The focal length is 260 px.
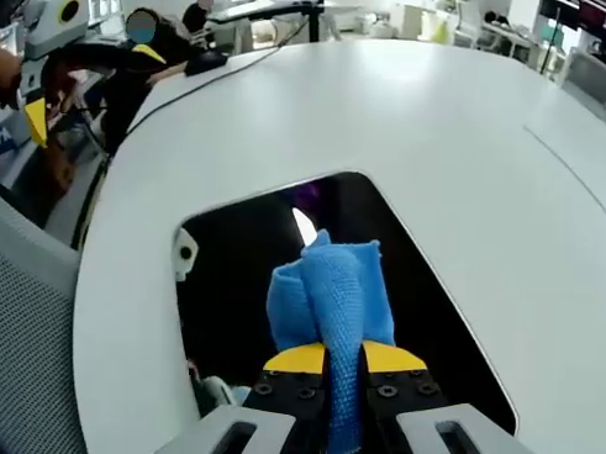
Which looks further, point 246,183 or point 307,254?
point 246,183

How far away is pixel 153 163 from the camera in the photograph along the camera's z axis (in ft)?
0.84

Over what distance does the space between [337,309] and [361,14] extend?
199.66 inches

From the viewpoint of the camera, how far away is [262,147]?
0.806ft

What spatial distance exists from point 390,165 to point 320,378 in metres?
0.19

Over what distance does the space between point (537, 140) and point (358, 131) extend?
0.893 feet

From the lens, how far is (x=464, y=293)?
0.14 m

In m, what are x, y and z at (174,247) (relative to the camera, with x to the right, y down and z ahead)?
(-0.096, 0.015, 0.177)

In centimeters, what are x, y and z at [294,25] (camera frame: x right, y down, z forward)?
(-6.3, -81.8, 83.0)

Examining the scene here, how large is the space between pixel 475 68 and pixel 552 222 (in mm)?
484

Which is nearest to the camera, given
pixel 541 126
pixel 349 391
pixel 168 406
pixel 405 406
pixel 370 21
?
pixel 405 406

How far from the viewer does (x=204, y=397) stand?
0.373 ft

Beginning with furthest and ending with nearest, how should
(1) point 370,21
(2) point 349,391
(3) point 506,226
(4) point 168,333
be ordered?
(1) point 370,21
(3) point 506,226
(4) point 168,333
(2) point 349,391

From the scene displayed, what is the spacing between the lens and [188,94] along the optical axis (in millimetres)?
377

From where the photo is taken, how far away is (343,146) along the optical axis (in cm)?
23.6

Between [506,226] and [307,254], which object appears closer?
[307,254]

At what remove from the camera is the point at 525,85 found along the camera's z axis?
394mm

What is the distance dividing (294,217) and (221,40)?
257.9 centimetres

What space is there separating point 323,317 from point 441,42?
4144 mm

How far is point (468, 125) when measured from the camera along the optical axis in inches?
10.11

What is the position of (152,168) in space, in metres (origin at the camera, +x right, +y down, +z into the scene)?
(-0.169, -0.064, 0.251)

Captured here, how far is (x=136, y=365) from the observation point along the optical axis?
0.420ft

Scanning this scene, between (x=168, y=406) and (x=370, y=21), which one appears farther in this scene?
(x=370, y=21)
